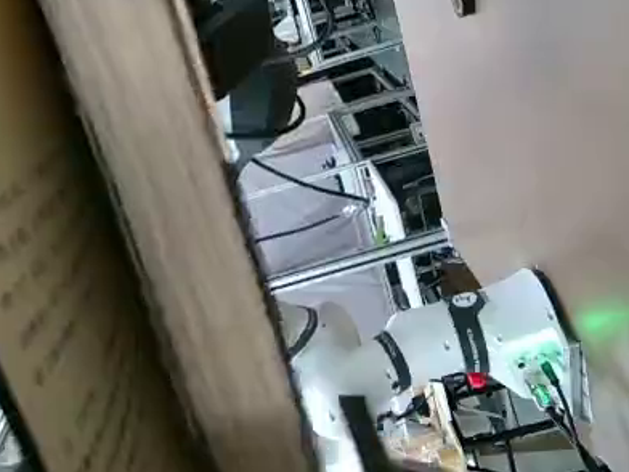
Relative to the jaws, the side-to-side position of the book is 3.9 cm to the left.
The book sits 14.8 cm from the camera.
